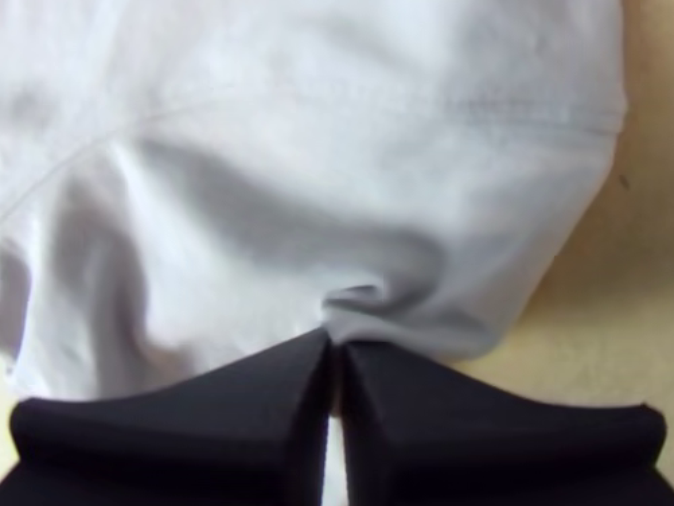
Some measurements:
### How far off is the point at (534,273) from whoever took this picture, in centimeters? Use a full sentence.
The camera sees the point at (534,273) at a depth of 9.9 cm.

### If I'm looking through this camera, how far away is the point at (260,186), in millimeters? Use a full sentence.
The point at (260,186) lies at roughly 104 mm from the camera.

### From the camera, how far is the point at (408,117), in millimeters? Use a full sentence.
The camera sees the point at (408,117) at a depth of 90 mm.

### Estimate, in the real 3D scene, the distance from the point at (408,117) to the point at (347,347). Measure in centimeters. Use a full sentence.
The point at (347,347) lies at a distance from the point at (408,117) of about 4.8 cm.

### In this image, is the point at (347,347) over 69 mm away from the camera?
Yes.

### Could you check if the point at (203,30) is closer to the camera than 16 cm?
Yes.

